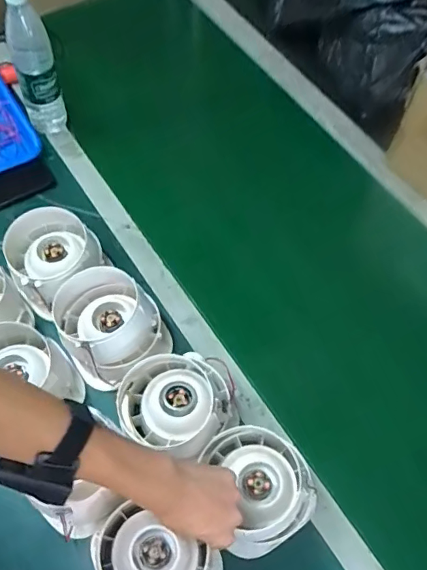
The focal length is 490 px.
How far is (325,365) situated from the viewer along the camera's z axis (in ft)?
3.828

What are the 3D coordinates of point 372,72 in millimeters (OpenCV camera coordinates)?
(244, -321, 822)

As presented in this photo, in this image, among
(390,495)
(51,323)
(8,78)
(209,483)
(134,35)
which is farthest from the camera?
(134,35)

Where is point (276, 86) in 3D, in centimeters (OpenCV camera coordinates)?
(11.6, -36.2, 98.5)

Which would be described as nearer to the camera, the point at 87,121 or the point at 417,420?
the point at 417,420

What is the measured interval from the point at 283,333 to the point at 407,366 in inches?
11.33

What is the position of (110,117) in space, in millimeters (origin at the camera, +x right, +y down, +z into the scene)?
(-258, -408, 1285)

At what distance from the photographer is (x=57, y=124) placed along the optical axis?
2.993 ft

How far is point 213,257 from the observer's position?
1.102 metres

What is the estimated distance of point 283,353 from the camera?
46.49 inches

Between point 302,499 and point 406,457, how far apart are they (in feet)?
2.212

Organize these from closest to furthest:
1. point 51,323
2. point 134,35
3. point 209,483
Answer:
point 209,483 < point 51,323 < point 134,35

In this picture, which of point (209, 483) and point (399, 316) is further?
point (399, 316)

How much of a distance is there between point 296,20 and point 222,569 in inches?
36.89

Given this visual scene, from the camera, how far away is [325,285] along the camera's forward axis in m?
1.120

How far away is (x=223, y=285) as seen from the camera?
1.130 meters

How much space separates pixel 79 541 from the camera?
0.548 m

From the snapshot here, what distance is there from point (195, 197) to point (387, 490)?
79.4cm

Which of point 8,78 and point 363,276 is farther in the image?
point 363,276

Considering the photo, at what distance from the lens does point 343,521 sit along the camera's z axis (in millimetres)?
580

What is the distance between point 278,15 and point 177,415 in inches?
31.64

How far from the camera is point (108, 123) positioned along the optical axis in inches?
50.65

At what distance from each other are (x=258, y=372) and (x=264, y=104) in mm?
590
